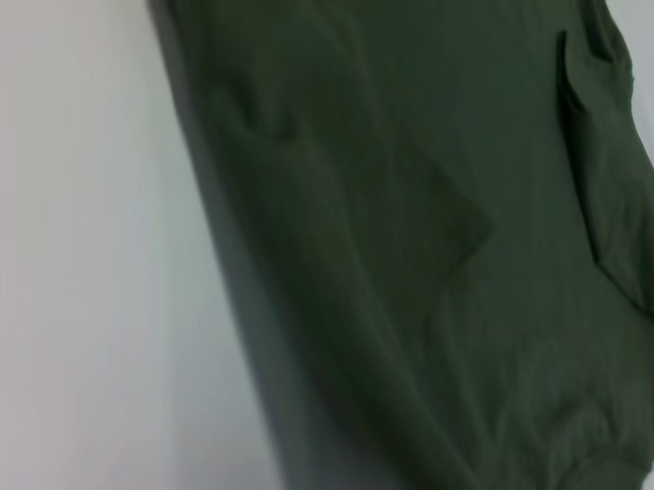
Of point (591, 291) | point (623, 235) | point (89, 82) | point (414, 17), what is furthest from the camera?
point (623, 235)

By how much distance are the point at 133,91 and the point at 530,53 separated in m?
0.335

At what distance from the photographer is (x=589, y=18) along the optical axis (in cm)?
54.4

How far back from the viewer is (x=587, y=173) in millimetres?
463

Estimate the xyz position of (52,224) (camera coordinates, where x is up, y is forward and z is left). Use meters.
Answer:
(0.007, 0.166, 0.070)

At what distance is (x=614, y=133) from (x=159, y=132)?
434mm

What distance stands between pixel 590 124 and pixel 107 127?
403 mm

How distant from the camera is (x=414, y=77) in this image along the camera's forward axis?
32.0 cm

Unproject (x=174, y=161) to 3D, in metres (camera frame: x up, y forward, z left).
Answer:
(0.028, 0.198, 0.046)

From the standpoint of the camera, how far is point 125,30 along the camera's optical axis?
0.640 ft

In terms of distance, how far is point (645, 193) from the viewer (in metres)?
0.514

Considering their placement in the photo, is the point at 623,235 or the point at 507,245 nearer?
the point at 507,245

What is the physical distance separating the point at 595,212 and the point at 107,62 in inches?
15.04

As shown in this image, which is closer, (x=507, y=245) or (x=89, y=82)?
(x=89, y=82)

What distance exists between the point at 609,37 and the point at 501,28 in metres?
0.196

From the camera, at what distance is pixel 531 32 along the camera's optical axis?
17.81 inches

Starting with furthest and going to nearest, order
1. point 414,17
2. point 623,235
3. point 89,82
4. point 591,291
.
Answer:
1. point 623,235
2. point 591,291
3. point 414,17
4. point 89,82

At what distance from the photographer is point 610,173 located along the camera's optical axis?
49.5 cm

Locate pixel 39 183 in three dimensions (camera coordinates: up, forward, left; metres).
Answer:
(0.017, 0.165, 0.074)

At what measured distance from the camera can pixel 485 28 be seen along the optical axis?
39.6 cm

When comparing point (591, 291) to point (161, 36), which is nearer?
point (161, 36)

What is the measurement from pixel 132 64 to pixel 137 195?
0.138 feet

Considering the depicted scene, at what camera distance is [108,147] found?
0.598ft
